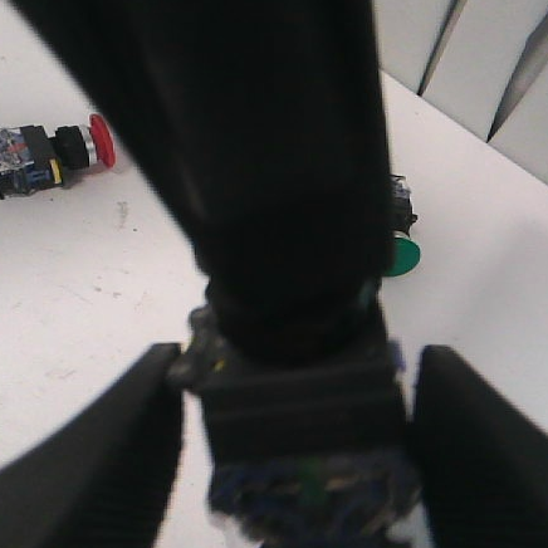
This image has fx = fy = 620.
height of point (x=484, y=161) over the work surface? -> 0.000 metres
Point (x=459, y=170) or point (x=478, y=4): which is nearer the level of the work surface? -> point (x=459, y=170)
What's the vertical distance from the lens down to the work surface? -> 0.349 metres
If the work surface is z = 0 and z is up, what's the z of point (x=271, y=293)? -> 0.274 metres
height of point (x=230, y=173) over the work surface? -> 0.293 metres
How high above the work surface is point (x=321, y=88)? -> 0.304 metres
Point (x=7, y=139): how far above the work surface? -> 0.027 metres
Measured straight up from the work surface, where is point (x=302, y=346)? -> 0.266 metres
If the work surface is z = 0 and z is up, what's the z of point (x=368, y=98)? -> 0.302 metres
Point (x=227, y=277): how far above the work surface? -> 0.275 metres
